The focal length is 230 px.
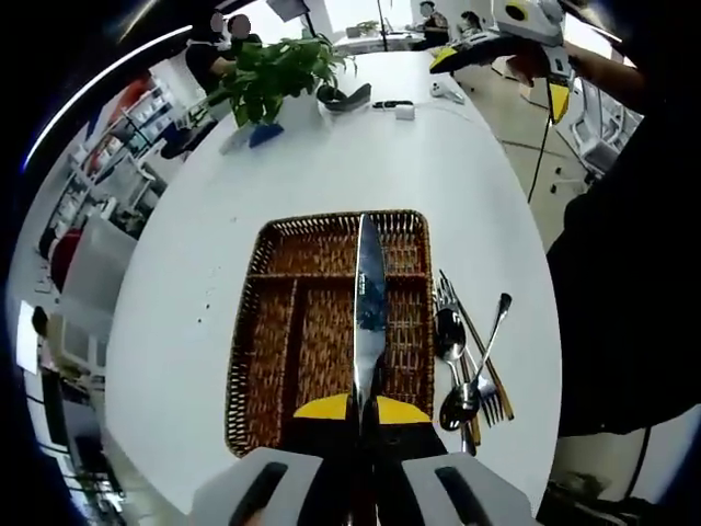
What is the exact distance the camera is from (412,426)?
0.075 meters

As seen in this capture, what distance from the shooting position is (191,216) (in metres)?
0.500

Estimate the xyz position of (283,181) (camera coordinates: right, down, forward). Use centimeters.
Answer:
(-18.1, -23.0, 46.2)

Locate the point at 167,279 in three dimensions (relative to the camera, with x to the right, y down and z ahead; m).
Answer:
(-0.492, -0.009, 0.423)

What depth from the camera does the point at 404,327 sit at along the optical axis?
0.950 ft

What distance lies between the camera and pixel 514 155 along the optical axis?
136.4cm

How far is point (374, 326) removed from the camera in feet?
0.408

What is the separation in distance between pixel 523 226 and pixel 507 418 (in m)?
0.308

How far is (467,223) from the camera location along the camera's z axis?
343 millimetres

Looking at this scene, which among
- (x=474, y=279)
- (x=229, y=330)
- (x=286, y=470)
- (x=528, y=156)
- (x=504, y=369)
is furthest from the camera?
(x=528, y=156)

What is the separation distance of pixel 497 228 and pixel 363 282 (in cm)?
31.0

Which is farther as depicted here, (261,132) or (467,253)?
(261,132)

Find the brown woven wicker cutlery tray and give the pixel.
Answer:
(286, 329)

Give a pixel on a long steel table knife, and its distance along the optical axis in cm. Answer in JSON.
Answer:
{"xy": [369, 317], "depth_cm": 12.6}

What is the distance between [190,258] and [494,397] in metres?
0.639

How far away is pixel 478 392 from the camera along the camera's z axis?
0.771ft

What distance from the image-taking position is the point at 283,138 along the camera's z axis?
1.830 feet

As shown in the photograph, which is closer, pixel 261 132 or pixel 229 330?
pixel 229 330

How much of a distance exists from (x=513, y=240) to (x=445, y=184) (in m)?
0.160
